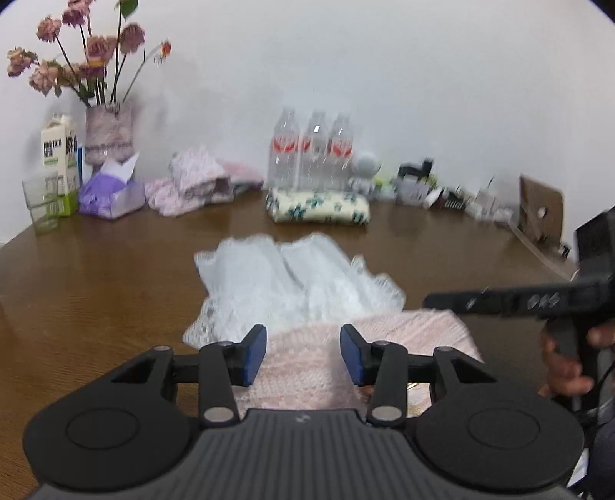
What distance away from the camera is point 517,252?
551mm

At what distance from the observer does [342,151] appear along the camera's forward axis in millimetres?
725

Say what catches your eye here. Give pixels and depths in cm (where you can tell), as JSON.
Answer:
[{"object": "dark bar", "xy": [511, 302], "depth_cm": 15.8}, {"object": "purple tissue box", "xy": [112, 190], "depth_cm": 46.8}, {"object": "folded floral cloth", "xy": [319, 206], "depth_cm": 51.9}, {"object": "milk carton", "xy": [62, 165]}, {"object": "brown wooden table", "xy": [96, 277], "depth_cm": 29.5}, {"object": "garment", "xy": [304, 285]}]

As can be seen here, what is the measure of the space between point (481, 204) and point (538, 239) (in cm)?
23.1

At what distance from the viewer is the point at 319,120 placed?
0.705m

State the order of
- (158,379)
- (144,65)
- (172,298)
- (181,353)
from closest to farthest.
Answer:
(158,379), (181,353), (172,298), (144,65)

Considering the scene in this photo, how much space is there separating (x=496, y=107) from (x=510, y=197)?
342 mm

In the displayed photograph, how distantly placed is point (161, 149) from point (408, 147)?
721 millimetres

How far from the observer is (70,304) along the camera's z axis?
240mm

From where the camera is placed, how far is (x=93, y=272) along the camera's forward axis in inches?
11.88

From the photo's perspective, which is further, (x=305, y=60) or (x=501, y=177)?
(x=501, y=177)

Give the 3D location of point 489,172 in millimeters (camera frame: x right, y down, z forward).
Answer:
(680, -325, 855)

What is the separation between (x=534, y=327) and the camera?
0.949ft

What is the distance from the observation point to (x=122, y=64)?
44.1 cm

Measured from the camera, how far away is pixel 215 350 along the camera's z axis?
0.096m

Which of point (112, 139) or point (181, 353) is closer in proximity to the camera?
point (181, 353)

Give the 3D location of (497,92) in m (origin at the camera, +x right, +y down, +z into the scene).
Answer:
(0.688, -0.599, 0.712)

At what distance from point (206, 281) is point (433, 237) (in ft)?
1.484
